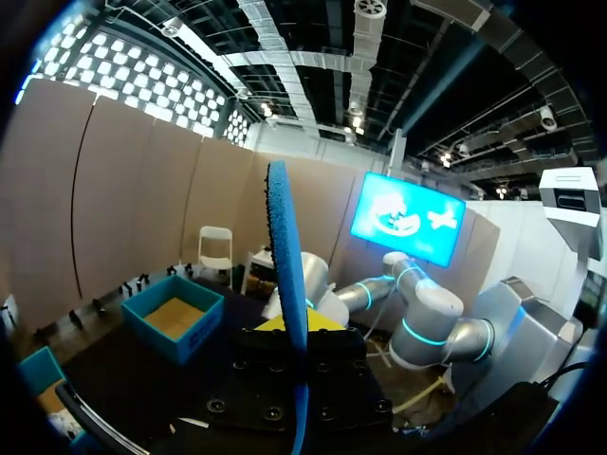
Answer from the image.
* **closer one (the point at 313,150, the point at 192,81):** The point at 192,81
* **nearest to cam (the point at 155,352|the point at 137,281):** The point at 155,352
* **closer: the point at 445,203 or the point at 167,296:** The point at 167,296
